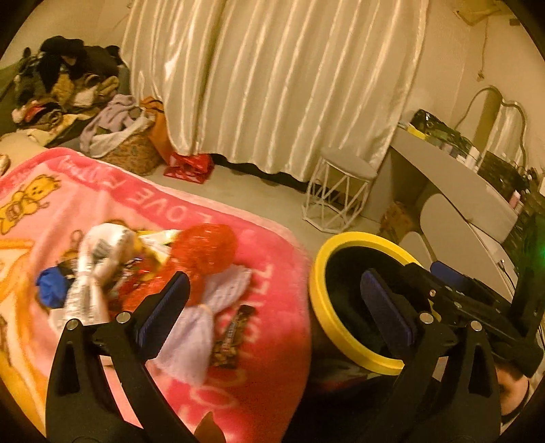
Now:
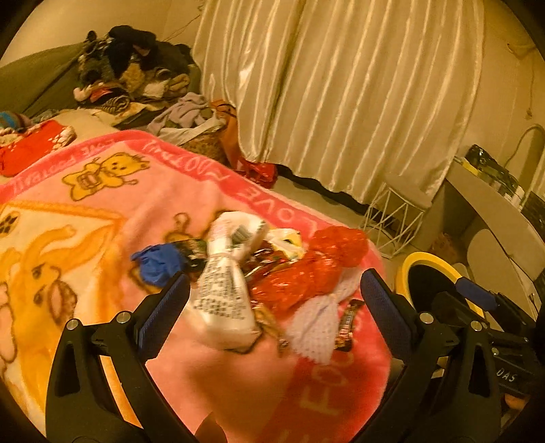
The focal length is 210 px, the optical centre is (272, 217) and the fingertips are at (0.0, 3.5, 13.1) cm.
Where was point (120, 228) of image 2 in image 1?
[29, 256]
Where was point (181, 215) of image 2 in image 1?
[76, 233]
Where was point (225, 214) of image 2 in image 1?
[91, 229]
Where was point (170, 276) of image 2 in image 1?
[57, 297]
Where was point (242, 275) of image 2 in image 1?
[99, 292]
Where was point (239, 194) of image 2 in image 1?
[129, 200]
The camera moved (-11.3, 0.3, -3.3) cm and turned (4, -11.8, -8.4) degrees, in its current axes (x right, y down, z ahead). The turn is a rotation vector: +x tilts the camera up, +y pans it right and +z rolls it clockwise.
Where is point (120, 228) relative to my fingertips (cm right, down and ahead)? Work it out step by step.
In image 1: (29, 256)
Lens distortion: too large to triangulate
Depth: about 23.3 cm
Right of the camera: about -20.8 cm
Down from the camera: about 1.6 cm
From the fingertips = (right, down, depth) - fingertips = (-20.8, 1.6, 23.3) - (0.0, 3.5, 13.1) = (-20.8, -1.9, 10.2) cm
Between the fingers? no
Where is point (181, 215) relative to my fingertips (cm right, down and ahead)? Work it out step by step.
In image 1: (76, 233)
Lens distortion: too large to triangulate
Depth: about 30.6 cm
Right of the camera: about -14.2 cm
Down from the camera: about -0.2 cm
From the fingertips = (right, down, depth) - fingertips = (-14.2, -0.2, 30.6) - (0.0, 3.5, 13.1) = (-14.2, -3.7, 17.5) cm
Between the fingers? no
